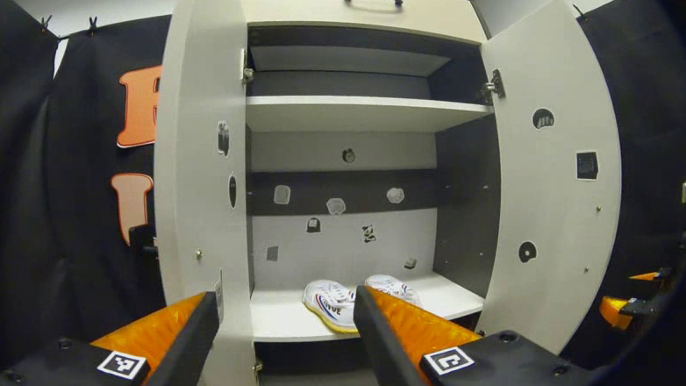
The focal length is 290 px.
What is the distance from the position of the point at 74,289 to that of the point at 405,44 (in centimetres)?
119.6

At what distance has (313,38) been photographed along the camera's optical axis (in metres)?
0.469

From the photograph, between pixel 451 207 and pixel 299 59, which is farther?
pixel 451 207

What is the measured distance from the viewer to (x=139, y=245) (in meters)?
0.671

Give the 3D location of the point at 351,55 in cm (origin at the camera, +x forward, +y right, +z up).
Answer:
(56.4, 3.3, 34.7)

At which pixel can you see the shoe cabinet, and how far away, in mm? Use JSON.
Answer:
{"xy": [353, 110], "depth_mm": 504}

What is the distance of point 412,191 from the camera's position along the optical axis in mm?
771

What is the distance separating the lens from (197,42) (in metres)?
0.161

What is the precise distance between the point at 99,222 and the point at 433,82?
111.8cm

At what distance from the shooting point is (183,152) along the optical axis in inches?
6.08

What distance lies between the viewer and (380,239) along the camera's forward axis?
76.9 cm

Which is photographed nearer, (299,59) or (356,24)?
(356,24)

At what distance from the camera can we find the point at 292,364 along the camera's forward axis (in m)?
0.594

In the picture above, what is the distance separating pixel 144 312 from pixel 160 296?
0.128 meters

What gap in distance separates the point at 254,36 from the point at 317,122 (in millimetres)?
250

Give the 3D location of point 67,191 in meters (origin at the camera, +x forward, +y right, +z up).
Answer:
(0.542, -0.816, -0.024)

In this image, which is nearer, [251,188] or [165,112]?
[165,112]

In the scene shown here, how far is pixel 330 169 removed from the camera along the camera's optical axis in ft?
2.354
